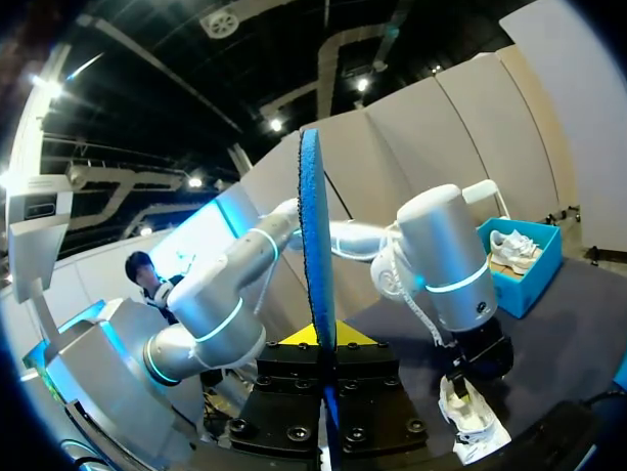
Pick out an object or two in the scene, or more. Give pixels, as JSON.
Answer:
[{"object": "insole", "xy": [313, 248]}]

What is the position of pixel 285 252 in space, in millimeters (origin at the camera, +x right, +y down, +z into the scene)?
(-270, 163, 2085)

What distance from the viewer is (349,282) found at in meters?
1.842

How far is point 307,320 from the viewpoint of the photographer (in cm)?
219.6

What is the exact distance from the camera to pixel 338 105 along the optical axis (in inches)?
176.42

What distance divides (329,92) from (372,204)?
12.528 feet

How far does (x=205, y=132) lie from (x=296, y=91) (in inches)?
83.13

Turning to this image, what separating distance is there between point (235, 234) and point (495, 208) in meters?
2.568

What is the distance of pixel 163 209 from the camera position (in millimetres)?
4429

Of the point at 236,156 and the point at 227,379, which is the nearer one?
the point at 227,379

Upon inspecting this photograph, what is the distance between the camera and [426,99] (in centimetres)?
152.5

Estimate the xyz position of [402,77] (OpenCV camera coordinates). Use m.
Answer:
(1.955, -3.690, 3.664)

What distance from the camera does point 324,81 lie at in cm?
384.4

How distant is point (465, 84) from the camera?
1234 mm

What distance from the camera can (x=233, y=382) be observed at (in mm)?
1118

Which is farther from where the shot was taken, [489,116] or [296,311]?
[296,311]

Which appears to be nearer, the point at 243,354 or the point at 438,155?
the point at 243,354

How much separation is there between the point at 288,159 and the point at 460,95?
1.738m
